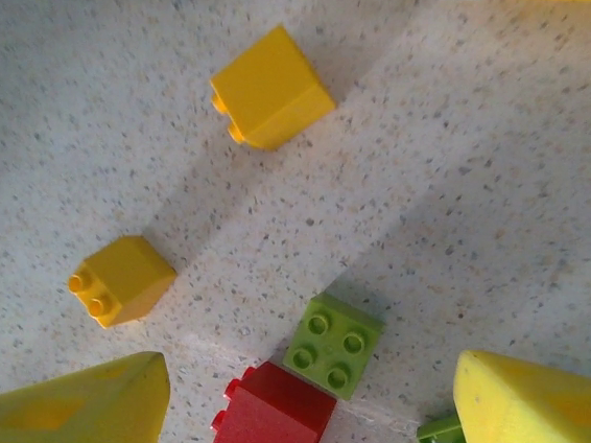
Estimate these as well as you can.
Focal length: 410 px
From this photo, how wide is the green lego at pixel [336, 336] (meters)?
0.031
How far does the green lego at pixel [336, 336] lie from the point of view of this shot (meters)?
0.167
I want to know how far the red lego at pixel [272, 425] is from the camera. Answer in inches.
6.4
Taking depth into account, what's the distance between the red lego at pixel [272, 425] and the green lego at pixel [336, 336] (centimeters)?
4.3
